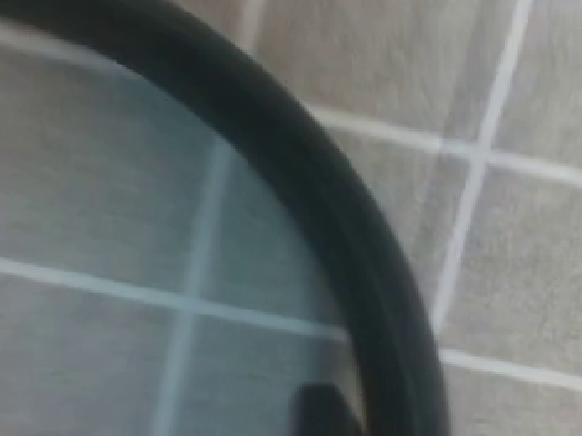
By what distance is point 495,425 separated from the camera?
0.22 metres

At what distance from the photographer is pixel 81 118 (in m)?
0.18

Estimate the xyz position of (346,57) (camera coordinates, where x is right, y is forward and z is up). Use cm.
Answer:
(1.0, 19.6, 3.0)

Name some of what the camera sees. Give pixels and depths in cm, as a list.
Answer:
- headband (163,44): 17.4 cm

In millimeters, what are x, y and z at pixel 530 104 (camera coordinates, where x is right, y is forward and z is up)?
(46, 207, 22)

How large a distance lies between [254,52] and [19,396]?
7.9 centimetres

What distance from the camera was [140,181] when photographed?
19.0 centimetres

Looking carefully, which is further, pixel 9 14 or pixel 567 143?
pixel 567 143

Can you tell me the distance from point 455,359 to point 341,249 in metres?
0.04

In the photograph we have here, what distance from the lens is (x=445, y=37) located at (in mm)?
200

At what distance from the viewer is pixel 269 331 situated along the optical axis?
0.20 meters

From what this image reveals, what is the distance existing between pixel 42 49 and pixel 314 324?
75mm

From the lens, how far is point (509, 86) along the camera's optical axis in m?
0.20

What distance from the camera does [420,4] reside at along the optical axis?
198mm

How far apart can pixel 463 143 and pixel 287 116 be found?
4.2 cm

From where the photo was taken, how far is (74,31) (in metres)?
0.17
